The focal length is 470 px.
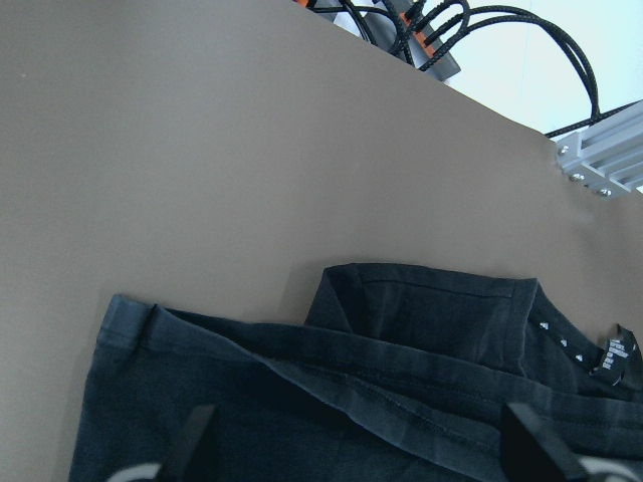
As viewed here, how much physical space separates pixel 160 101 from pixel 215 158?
0.045 meters

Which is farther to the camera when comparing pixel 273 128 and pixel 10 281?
pixel 273 128

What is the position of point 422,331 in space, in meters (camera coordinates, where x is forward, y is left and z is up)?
(0.300, -0.064, -0.057)

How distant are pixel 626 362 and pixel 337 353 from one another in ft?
0.815

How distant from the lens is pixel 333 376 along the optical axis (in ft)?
0.853

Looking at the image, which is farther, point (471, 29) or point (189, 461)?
point (471, 29)

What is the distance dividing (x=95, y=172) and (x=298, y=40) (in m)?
0.161

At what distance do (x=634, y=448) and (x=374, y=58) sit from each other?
34.1 cm

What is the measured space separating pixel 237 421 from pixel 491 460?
16.2cm

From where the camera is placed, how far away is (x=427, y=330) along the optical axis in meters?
0.302

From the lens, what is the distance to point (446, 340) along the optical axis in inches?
11.99

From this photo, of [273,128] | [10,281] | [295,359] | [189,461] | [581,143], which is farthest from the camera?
[581,143]

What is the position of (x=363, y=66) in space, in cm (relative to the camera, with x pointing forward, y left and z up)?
(33.6, -3.0, 12.7)

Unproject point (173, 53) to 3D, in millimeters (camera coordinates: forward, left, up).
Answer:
(282, 90, 115)

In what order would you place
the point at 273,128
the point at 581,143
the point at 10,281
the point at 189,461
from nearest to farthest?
the point at 189,461, the point at 10,281, the point at 273,128, the point at 581,143

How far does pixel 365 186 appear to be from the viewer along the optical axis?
0.315 m

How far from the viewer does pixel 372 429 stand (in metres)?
0.260

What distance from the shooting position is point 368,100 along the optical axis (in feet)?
1.090

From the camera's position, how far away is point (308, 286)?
0.915 ft

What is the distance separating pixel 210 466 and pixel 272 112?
225 millimetres

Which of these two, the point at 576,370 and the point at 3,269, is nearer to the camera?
the point at 3,269

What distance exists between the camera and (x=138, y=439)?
220 millimetres

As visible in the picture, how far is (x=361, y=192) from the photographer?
1.026ft
